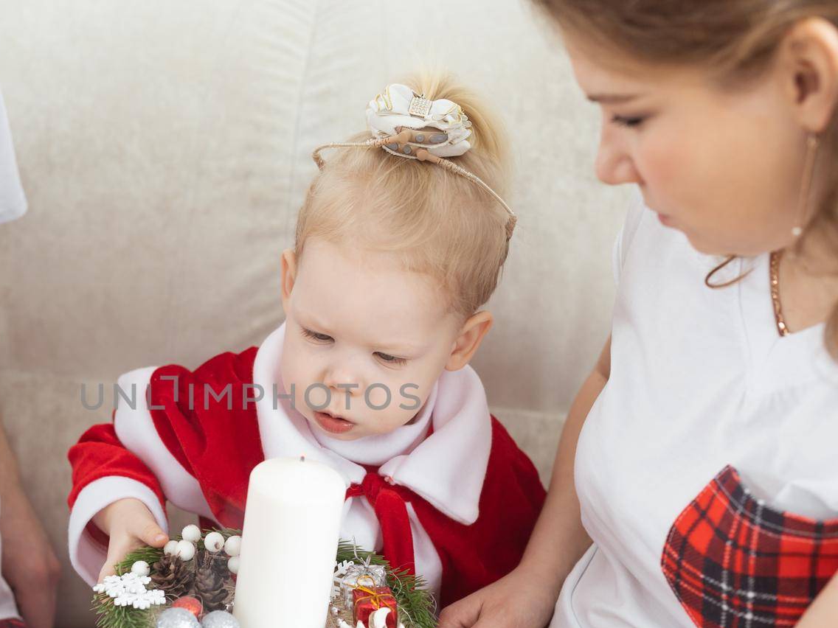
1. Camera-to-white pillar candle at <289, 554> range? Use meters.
0.954 meters
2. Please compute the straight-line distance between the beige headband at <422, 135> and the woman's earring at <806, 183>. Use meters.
0.321 meters
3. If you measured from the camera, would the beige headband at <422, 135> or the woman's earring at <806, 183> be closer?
the woman's earring
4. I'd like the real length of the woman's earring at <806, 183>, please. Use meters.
0.057 meters
